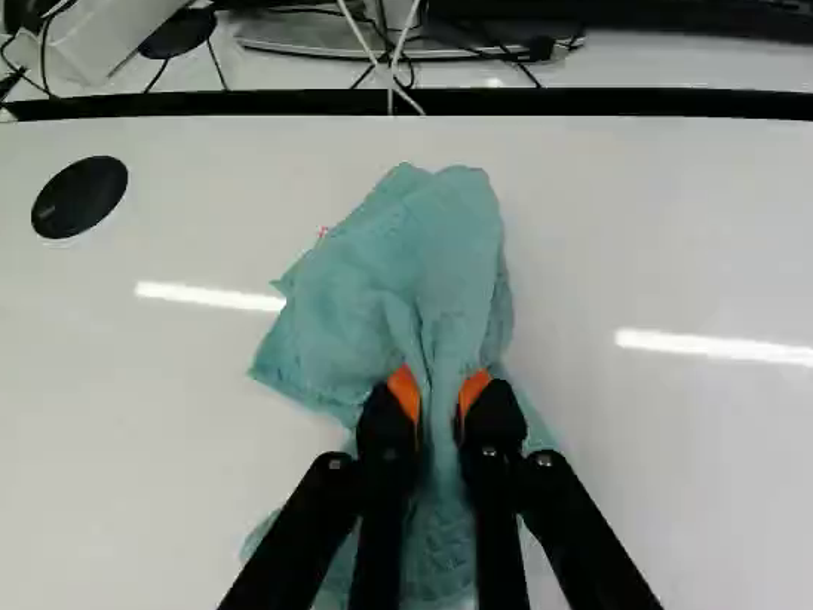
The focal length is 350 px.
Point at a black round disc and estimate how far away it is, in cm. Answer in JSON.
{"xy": [88, 189], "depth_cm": 30.4}
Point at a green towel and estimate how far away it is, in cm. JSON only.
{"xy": [404, 285], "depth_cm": 16.0}
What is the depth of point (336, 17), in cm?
34.6
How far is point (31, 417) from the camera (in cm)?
22.7
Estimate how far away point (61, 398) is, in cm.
23.1
